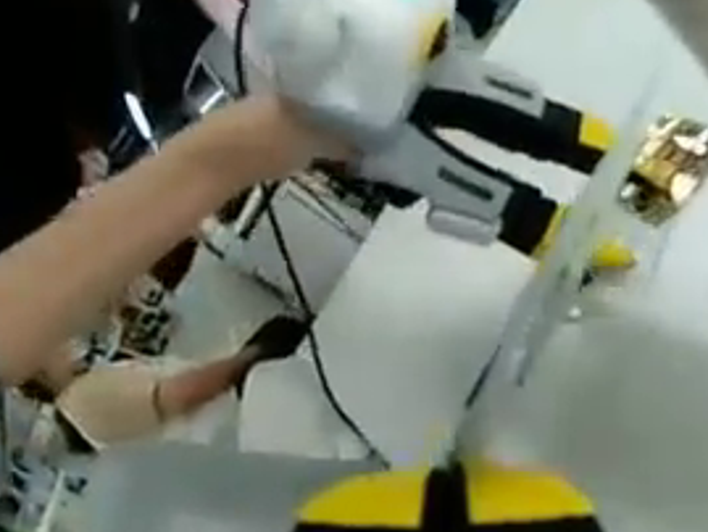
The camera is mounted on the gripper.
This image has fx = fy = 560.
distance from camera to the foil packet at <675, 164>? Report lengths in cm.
approximately 24.4cm
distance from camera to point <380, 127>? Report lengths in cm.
approximately 22.5cm
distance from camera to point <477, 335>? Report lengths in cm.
approximately 32.4cm
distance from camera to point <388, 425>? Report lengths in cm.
approximately 35.6cm
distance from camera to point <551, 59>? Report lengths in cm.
approximately 44.9cm
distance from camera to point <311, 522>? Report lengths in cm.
approximately 8.8cm
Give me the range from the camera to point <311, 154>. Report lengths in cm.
approximately 27.5cm
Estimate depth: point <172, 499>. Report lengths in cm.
approximately 27.2cm
